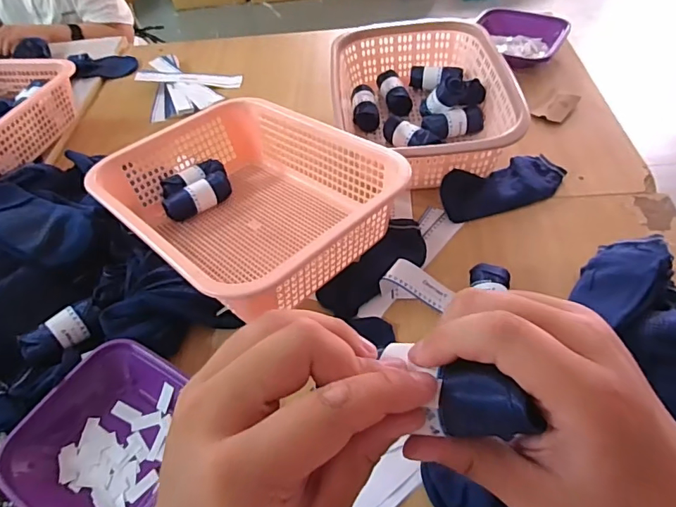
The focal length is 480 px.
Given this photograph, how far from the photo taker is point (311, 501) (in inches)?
7.72

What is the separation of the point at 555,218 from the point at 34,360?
709mm

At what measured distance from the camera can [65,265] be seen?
25.12 inches

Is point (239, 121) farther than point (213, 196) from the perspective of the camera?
Yes

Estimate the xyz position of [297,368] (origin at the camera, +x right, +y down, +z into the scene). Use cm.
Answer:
(-1.6, 4.6, 19.2)

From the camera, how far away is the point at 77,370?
1.805ft

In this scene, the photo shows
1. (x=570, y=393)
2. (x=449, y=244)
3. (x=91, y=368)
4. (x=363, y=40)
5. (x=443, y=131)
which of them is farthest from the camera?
(x=363, y=40)

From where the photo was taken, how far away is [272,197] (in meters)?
0.739

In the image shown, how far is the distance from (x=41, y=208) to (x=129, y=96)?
17.14 inches

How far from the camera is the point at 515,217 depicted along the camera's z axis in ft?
2.299

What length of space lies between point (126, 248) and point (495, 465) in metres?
0.568

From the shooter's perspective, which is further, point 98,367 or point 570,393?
point 98,367

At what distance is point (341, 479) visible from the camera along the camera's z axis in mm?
199

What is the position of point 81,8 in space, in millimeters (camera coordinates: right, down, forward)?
(-682, -650, 1274)

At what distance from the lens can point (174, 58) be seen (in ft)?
3.474

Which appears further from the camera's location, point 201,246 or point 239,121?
point 239,121

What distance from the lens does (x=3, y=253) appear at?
0.621 metres

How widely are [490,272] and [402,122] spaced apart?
302mm

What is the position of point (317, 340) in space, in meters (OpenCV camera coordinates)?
(-0.009, 0.036, 0.197)

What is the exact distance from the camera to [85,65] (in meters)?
1.062

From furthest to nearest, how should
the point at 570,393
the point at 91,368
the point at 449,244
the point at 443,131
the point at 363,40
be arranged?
the point at 363,40 > the point at 443,131 > the point at 449,244 > the point at 91,368 > the point at 570,393

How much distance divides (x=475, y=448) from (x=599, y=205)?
0.596 m

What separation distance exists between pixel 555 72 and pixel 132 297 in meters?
0.866
